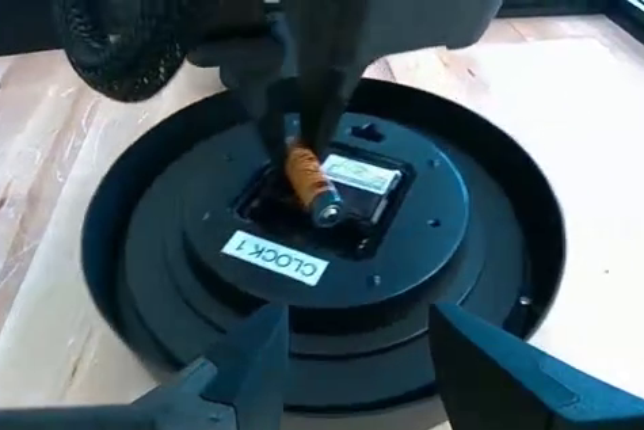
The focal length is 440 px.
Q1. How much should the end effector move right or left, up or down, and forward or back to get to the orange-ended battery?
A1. 0.02 m left, 0.02 m up, 0.07 m forward

